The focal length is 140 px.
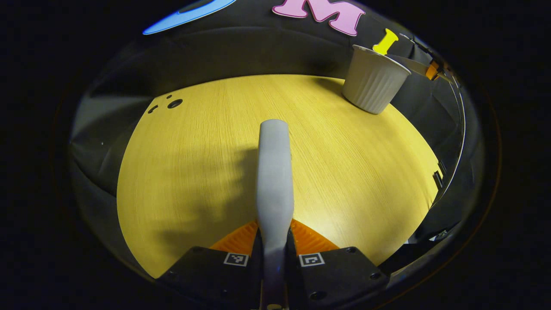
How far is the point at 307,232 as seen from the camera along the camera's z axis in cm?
10.5

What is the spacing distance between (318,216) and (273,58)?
54.8 centimetres

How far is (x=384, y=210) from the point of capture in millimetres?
194

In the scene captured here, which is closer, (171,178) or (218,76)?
(171,178)

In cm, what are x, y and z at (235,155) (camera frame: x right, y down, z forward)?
(-7.0, -0.7, 23.5)

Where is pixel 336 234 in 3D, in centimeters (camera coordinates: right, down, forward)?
(9.6, 13.5, 17.1)

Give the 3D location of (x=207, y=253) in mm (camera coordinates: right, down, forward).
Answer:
(-44, 70, 61)

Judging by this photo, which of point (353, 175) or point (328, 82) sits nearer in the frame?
point (353, 175)

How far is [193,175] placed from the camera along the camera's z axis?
0.204 metres

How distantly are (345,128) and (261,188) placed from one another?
0.296 m

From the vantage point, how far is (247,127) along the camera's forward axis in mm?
276

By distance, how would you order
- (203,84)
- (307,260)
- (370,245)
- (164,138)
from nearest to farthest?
(307,260) → (370,245) → (164,138) → (203,84)

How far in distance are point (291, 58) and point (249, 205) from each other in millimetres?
551

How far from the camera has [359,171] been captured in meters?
0.242

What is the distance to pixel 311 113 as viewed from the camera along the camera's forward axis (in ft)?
1.077

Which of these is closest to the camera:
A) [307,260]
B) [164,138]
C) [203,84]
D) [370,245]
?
[307,260]

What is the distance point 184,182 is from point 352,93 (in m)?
0.552

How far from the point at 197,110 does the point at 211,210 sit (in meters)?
0.284

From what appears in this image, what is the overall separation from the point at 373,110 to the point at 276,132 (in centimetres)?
44.8

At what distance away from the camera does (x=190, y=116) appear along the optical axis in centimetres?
28.5

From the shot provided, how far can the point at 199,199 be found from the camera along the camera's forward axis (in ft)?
0.601

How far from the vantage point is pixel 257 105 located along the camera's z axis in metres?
0.322
